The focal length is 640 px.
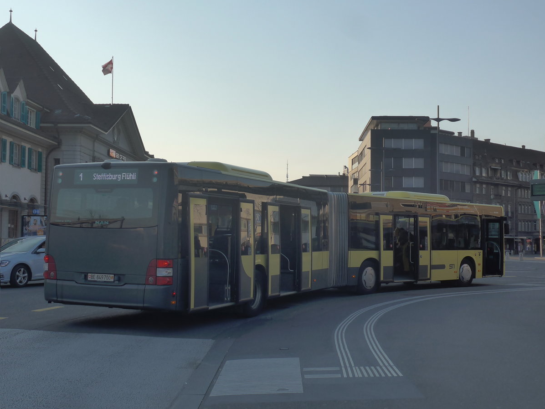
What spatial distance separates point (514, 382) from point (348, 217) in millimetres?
10978

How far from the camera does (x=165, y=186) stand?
1036 centimetres

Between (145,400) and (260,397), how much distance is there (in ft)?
3.57

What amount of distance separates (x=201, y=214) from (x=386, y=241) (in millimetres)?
9059

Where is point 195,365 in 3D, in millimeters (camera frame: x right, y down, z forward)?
(-924, 1930, 7704)

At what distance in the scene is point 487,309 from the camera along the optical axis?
1396 cm

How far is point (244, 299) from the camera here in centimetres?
1201

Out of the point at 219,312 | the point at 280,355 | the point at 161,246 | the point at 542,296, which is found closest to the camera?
the point at 280,355

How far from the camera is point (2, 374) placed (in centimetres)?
693

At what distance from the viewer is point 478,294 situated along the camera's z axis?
18262 millimetres

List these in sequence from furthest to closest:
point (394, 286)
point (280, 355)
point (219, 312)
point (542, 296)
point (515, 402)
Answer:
point (394, 286) > point (542, 296) > point (219, 312) > point (280, 355) > point (515, 402)

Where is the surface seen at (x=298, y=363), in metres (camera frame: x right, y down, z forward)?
(0.31, 1.94, 7.84)

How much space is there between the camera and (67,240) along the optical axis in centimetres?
1096

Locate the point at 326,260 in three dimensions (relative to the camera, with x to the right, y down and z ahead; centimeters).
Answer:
(135, 141, 1623)

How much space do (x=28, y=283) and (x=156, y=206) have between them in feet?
38.3

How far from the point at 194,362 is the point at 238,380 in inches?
46.6

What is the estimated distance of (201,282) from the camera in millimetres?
10814

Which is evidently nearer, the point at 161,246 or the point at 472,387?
the point at 472,387

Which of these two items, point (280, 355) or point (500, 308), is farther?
point (500, 308)

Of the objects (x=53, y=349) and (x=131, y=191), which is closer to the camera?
(x=53, y=349)

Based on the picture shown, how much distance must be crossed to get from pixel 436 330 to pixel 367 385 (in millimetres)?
4488

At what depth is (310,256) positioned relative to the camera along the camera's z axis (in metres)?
15.2

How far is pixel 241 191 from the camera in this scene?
39.9 feet
